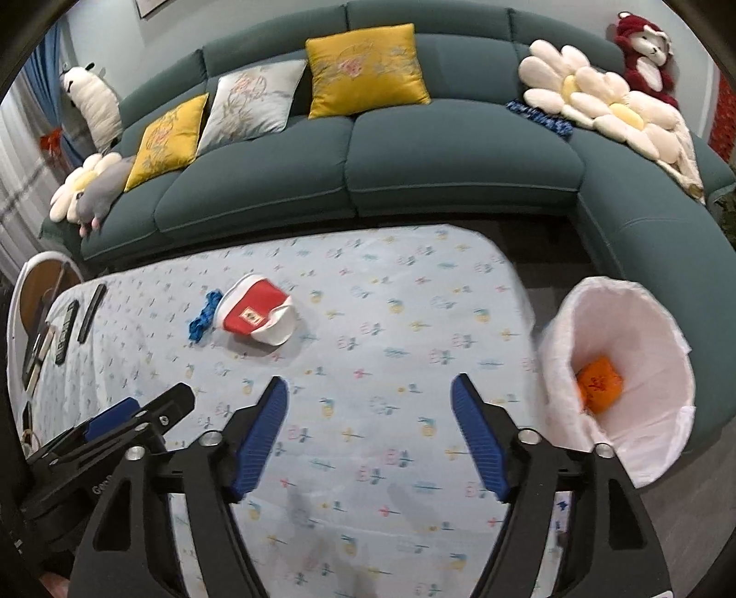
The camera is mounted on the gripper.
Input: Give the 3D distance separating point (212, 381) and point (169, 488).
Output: ~27.4 centimeters
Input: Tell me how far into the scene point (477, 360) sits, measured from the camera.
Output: ~27.4 centimeters
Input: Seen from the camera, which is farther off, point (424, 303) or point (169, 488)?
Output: point (424, 303)
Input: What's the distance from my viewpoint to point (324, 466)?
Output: ~23.6 centimeters
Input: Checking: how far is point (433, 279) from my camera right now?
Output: ~33.9 centimeters
